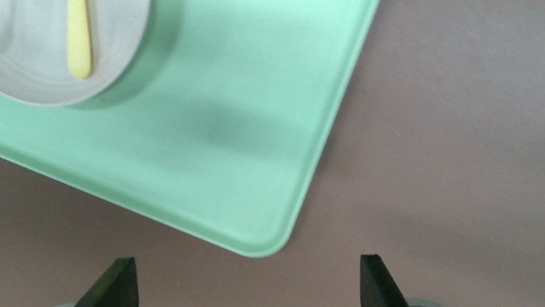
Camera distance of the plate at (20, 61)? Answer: 32.6 cm
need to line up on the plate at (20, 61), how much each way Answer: Left by 20.7 cm and up by 9.5 cm
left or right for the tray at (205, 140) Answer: Left
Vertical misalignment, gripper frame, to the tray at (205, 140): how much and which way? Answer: Up by 2.8 cm
